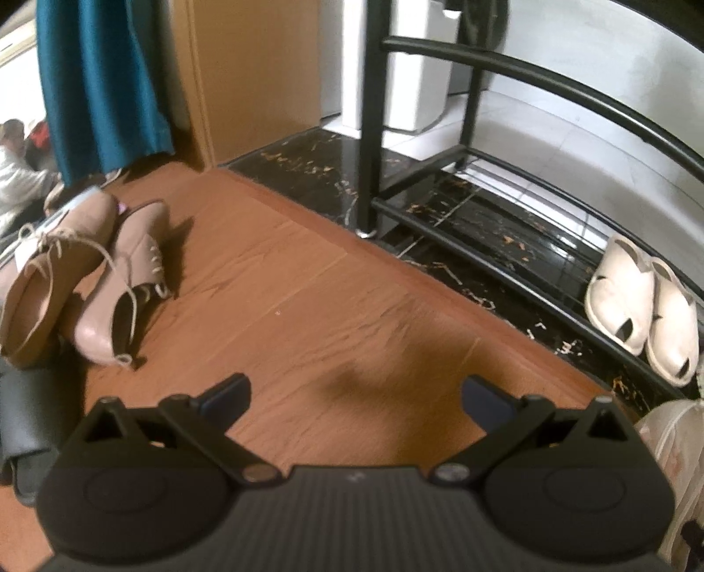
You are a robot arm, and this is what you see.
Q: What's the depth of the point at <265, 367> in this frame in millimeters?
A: Roughly 302mm.
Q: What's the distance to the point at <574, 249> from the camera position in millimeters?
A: Roughly 445mm.
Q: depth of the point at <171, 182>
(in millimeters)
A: Roughly 549mm.
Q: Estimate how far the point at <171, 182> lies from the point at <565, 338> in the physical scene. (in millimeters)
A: Roughly 713mm.
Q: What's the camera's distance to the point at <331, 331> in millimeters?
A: Roughly 332mm.
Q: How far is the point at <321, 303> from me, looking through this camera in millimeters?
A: Roughly 355mm.
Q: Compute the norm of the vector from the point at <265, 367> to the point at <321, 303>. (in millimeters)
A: Roughly 95mm.
